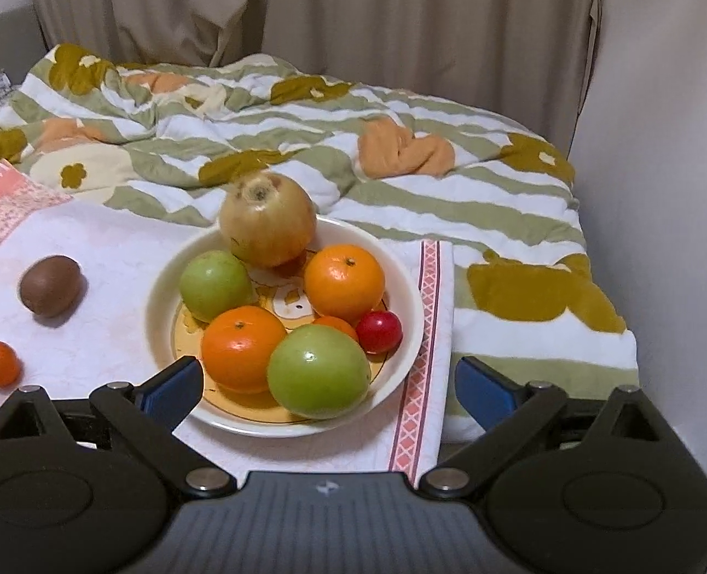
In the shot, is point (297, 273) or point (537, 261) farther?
point (537, 261)

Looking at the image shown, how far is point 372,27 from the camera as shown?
113.5cm

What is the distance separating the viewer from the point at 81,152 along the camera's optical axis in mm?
729

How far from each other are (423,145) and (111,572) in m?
0.888

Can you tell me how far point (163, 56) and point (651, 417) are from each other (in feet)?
5.230

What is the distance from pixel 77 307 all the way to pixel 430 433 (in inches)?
11.66

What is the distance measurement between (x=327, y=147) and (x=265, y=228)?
0.540 meters

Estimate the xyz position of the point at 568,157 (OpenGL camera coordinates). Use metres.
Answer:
(0.705, 0.406, -1.146)

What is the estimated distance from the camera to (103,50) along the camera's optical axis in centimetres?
118.8

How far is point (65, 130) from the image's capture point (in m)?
0.797

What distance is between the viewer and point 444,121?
40.00 inches

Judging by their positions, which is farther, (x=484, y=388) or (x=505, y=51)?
(x=505, y=51)

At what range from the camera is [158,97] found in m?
0.938

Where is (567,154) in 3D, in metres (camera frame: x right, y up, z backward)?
(0.706, 0.418, -1.156)

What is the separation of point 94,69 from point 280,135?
649 millimetres

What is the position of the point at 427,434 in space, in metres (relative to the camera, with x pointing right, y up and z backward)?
(0.048, -0.094, -0.245)

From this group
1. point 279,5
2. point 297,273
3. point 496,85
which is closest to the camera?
point 297,273

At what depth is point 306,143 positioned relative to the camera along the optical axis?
84.2 centimetres

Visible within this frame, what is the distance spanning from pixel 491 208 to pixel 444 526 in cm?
75.6

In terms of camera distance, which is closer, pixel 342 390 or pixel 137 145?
pixel 342 390

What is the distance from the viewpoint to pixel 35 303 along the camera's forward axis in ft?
0.844

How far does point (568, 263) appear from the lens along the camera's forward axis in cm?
58.2

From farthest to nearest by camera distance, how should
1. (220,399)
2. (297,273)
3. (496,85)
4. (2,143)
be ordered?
(496,85)
(2,143)
(297,273)
(220,399)
